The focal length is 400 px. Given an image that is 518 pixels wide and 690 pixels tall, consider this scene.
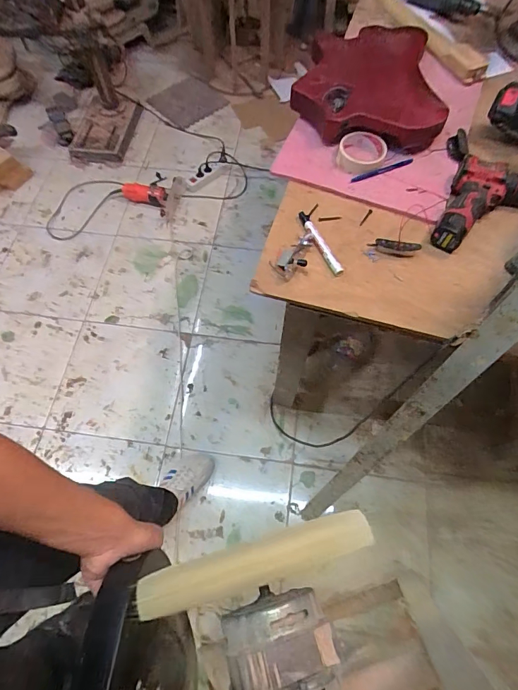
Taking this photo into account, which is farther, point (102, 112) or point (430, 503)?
point (102, 112)

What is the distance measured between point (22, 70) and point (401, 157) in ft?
6.74

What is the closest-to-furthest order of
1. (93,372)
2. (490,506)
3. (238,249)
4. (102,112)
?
1. (490,506)
2. (93,372)
3. (238,249)
4. (102,112)

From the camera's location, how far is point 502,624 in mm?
1037

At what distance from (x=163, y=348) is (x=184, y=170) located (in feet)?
2.72

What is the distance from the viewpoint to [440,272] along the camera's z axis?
0.67m

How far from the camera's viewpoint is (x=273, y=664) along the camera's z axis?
1.262ft

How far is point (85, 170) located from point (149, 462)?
4.300ft

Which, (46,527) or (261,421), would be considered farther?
(261,421)

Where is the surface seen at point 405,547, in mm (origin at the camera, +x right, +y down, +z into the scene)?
(410, 568, 1124)

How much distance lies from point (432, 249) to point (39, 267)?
139.6 cm

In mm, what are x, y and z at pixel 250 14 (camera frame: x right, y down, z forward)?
(-42, -1569, 1903)

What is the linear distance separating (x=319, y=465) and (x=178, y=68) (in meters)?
2.08

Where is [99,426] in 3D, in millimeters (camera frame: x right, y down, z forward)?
(-506, 258, 1269)

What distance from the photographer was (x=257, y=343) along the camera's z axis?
54.81 inches

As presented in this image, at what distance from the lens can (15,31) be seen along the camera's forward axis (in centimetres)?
149.5

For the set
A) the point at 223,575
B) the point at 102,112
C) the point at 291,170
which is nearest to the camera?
the point at 223,575

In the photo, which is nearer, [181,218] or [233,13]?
[181,218]

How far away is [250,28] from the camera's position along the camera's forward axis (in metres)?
1.98

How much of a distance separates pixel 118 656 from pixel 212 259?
51.42 inches

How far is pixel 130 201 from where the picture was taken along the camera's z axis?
1640mm

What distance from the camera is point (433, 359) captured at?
2.063 ft

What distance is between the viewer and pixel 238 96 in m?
1.99
